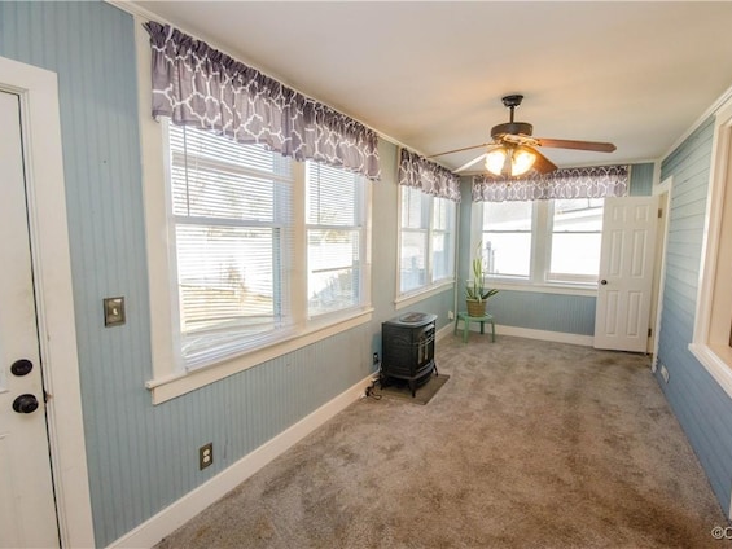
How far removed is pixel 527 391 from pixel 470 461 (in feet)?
4.42

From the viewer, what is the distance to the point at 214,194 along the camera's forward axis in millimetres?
1960

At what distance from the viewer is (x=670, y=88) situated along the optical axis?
2264 mm

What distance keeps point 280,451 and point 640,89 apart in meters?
3.32

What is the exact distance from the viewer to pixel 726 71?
2.01m

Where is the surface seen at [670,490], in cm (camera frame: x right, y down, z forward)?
(176, 125, 207)

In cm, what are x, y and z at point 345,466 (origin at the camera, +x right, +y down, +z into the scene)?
(-13, 122, 234)

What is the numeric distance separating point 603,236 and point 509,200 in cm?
123

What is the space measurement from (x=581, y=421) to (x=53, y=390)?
131 inches

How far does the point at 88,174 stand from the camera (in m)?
1.49

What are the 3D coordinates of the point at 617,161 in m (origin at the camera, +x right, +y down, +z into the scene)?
(3.05, -1.37, 4.35)

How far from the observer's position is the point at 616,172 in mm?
4418

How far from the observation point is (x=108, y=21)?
1.50 meters

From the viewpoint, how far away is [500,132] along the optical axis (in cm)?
249

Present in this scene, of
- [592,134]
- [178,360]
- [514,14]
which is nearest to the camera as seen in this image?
[514,14]

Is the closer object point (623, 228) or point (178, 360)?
point (178, 360)

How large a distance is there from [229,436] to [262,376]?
0.38 m

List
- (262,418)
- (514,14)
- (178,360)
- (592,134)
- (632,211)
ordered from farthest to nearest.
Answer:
(632,211) → (592,134) → (262,418) → (178,360) → (514,14)

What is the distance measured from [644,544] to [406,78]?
2734mm

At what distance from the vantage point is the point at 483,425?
2837mm

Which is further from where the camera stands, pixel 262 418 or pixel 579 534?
pixel 262 418

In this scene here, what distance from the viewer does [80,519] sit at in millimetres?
1544

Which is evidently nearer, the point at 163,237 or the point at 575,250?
the point at 163,237
